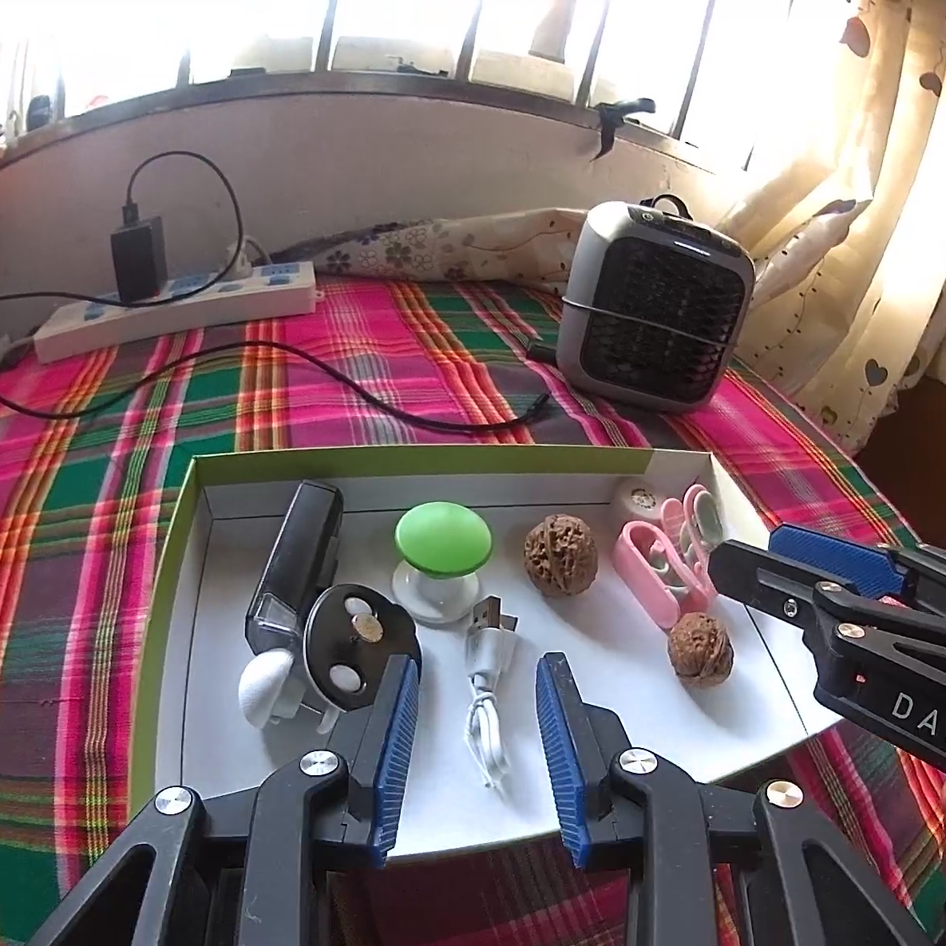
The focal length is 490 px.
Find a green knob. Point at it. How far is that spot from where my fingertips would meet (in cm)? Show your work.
Where the fingertips would meet: pixel (473, 671), depth ≈ 13.1 cm
Green knob: pixel (441, 538), depth ≈ 16.6 cm
Forward = object depth − fingertip depth = 16.6 − 13.1 = 3.5 cm
Right of the fingertips ≈ -1.1 cm
Down from the fingertips ≈ -3.6 cm
Straight-line distance = √(forward² + right² + down²) = √(3.5² + (-1.1)² + (-3.6)²) = 5.1 cm
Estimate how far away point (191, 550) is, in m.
0.160
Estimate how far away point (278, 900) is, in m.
0.048
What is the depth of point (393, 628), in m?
0.160
